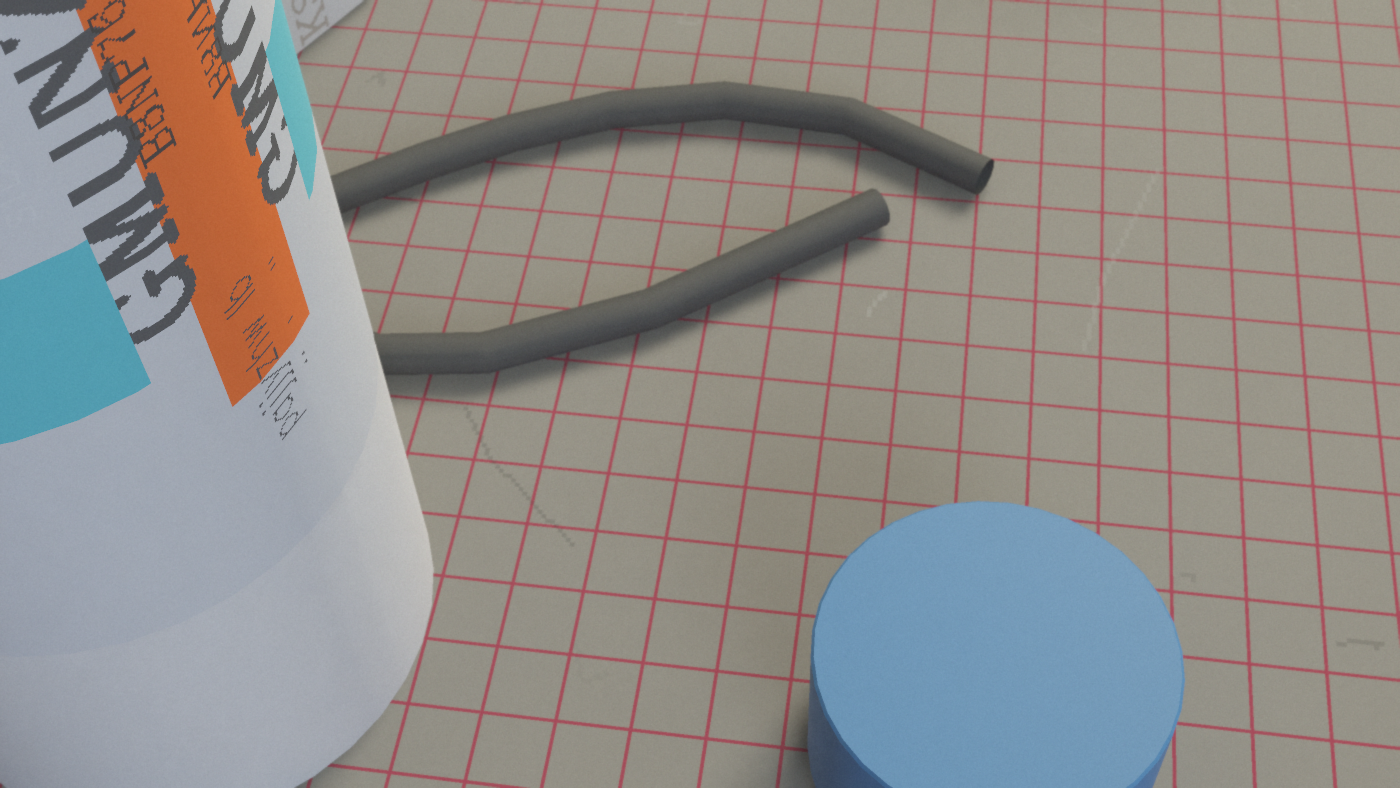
**Question:** Pick the farther one: the surface at (432,139) or the surface at (955,651). Use a full sentence.
**Answer:** Measured from the camera, the farther of the surface at (432,139) and the surface at (955,651) is the surface at (432,139).

**Question:** How far apart are the surface at (97,618) and the surface at (1145,754) in real space, point to point? Use a full sentence.
**Answer:** The straight-line distance between the surface at (97,618) and the surface at (1145,754) is 10.4 centimetres.

**Question:** How far away from the viewer does the surface at (97,618) sit? Use a full sentence.
**Answer:** The distance from the camera to the surface at (97,618) is 16.8 centimetres.

**Question:** What's the z-distance of the surface at (1269,725) from the camera? Use a full sentence.
**Answer:** From where the picture was taken, the surface at (1269,725) is about 20.7 centimetres away.

**Question:** please estimate depth for the surface at (1006,551)
Use a full sentence.
**Answer:** From the lens, the surface at (1006,551) is about 19.7 centimetres away.

**Question:** The surface at (322,16) is further than the surface at (1145,754) by how much? Use a full sentence.
**Answer:** With the surface at (1145,754) set to zero depth, the surface at (322,16) sits at 10.0 centimetres.

**Question:** Checking: how far is the surface at (955,651) from the surface at (432,139)? Use a full sentence.
**Answer:** The distance from the surface at (955,651) to the surface at (432,139) is 11.7 centimetres.

